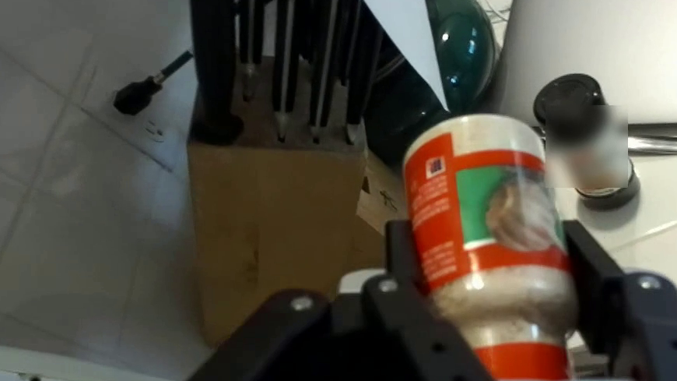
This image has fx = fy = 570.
Query: Judging from the image, how far is point [492, 107] from the laptop at pixel [661, 19]?
Result: Approximately 6.3 inches
Query: whether the laptop at pixel [661, 19] is farther from the viewer than point [118, 13]
Reply YES or NO.
Result: NO
Query: Figure out whether the orange bottle at pixel [438, 237] or the knife block at pixel [270, 213] is nearer the camera.
Result: The orange bottle
Query: Tell me the distance from the viewpoint to point [492, 107].
Result: Approximately 21.2 inches
Query: Could you tell me how far apart the knife block at pixel [270, 213] and the orange bottle at pixel [438, 237] really are?
Result: Approximately 12.0 inches
Query: Point [110, 281] or point [463, 292], farther from camera?
Result: Point [110, 281]
Query: From where the camera stands, is point [439, 199] or point [622, 365] closer?
Result: Point [622, 365]
